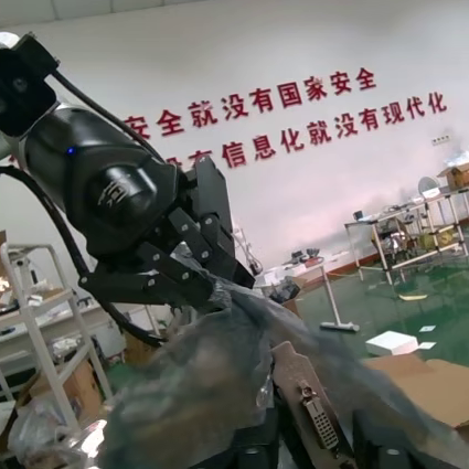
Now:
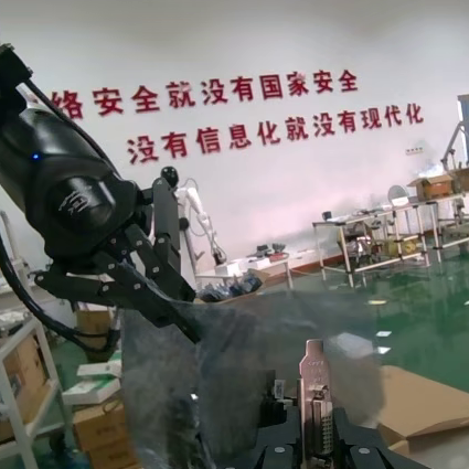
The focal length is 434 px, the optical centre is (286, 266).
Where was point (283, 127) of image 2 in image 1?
[305, 133]
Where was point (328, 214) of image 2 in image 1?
[359, 214]
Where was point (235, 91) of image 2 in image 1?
[255, 103]
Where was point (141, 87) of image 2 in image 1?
[165, 111]
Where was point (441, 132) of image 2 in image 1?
[467, 118]
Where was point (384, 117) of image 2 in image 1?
[406, 110]
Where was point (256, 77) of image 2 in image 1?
[274, 87]
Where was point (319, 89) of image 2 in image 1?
[337, 91]
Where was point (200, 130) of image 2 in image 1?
[224, 146]
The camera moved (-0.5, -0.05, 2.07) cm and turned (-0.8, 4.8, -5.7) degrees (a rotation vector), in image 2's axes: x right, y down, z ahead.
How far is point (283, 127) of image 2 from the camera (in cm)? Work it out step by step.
Match in image 1: (305, 133)
Lens distortion: small
Without the rotation = (305, 133) rotated by (0.8, -4.8, 5.7) degrees = (282, 127)
Parallax in x = 282 − 283 = -1 px, too small to triangulate
Depth by eye ≈ 495.2 cm
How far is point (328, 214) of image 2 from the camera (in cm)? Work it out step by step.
Match in image 1: (359, 214)
Lens distortion: small
Without the rotation = (359, 214) rotated by (0.8, -4.8, 5.7) degrees = (327, 214)
Parallax in x = 327 − 328 = -1 px, too small to triangulate
Depth by eye ≈ 518.6 cm
